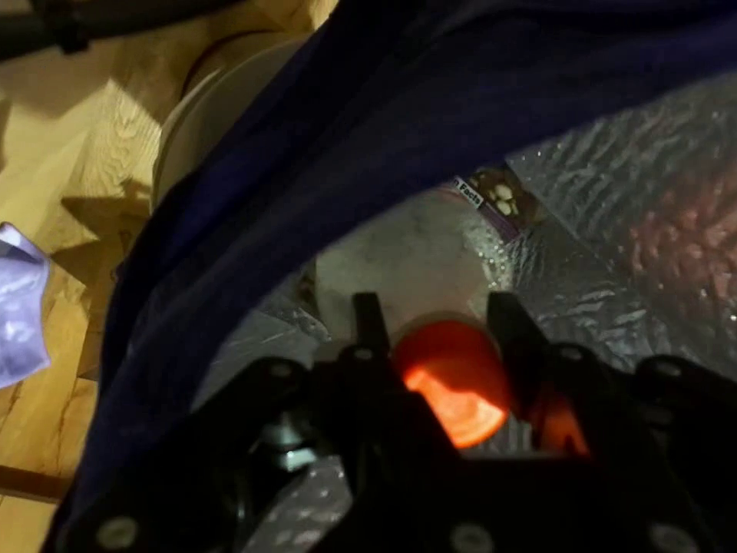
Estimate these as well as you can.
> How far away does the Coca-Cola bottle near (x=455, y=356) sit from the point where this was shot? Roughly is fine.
145 mm
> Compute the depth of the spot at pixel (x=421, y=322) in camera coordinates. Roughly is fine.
157 mm
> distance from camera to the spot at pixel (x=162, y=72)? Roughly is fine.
970 mm
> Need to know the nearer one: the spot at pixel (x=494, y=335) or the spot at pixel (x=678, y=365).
The spot at pixel (x=678, y=365)
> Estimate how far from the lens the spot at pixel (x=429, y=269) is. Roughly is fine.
176 mm
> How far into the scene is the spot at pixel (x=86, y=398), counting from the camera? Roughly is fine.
1181 mm
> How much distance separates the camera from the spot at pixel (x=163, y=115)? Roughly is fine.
999 mm
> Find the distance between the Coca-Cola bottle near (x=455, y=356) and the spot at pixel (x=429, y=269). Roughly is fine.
38 mm
